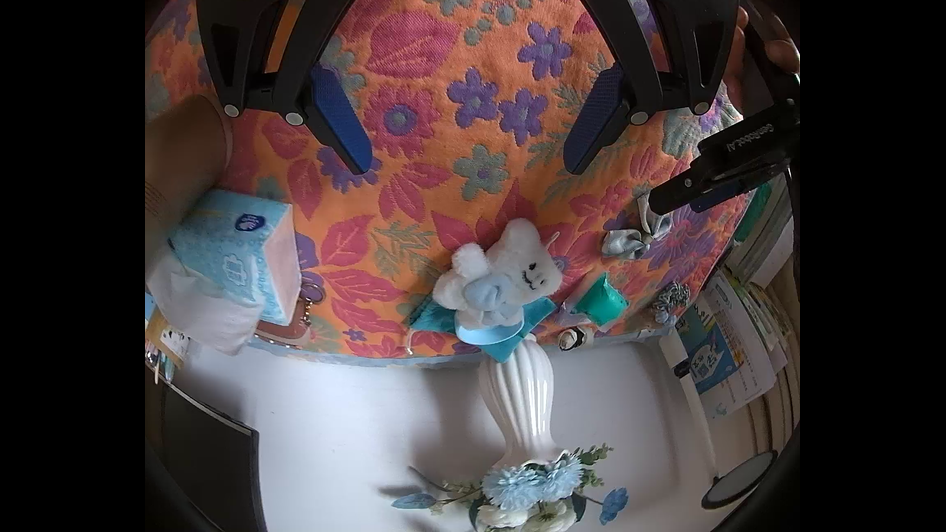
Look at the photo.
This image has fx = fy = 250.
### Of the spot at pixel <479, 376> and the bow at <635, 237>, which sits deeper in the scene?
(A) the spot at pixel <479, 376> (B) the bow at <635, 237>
A

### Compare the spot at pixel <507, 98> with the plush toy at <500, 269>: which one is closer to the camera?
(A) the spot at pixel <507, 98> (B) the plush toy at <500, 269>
A

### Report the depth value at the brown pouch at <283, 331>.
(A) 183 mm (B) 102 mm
A

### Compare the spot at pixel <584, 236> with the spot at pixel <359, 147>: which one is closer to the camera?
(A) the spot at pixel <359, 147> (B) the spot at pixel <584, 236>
A

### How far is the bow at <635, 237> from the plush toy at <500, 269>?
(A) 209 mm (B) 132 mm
B

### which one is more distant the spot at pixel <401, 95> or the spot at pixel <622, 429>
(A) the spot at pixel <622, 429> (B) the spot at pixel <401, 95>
A

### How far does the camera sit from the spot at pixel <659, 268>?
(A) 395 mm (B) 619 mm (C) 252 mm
C

